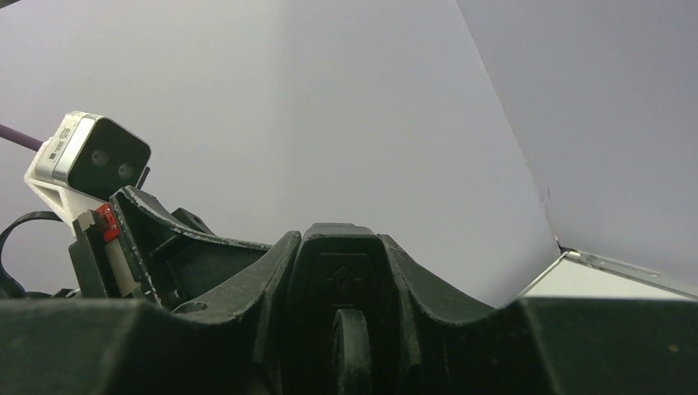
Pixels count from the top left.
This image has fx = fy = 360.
### Is the surface at (505, 103) less than 1 m out from the lens?
Yes

### Could you figure out which of the surface at (472, 227) and the surface at (196, 207) is farther away?
Of the surface at (472, 227) and the surface at (196, 207), the more distant from the viewpoint is the surface at (472, 227).

### How far away from the viewer does the surface at (457, 110) sit? A rough figure will do.
From the viewpoint of this photo, the surface at (457, 110) is 0.74 m away.

### Am I right that the surface at (267, 65) is closer to the camera than the surface at (439, 273), or not?
Yes

### What's the z-distance of the surface at (425, 76) from the camera? A rough figure will do.
Along the camera's viewing axis, the surface at (425, 76) is 0.70 m out.

